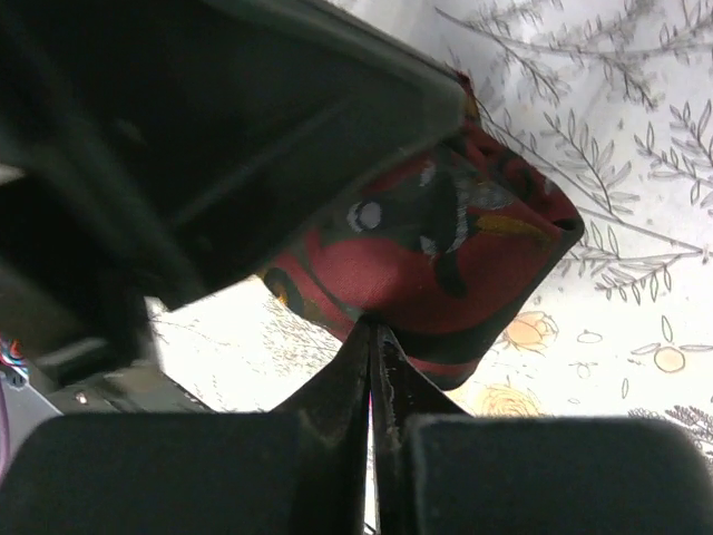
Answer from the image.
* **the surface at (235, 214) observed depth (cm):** 10.3
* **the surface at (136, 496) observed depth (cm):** 3.1
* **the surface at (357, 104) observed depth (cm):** 10.6
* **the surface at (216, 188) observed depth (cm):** 9.4
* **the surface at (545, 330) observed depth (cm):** 17.7
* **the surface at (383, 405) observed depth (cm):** 8.3
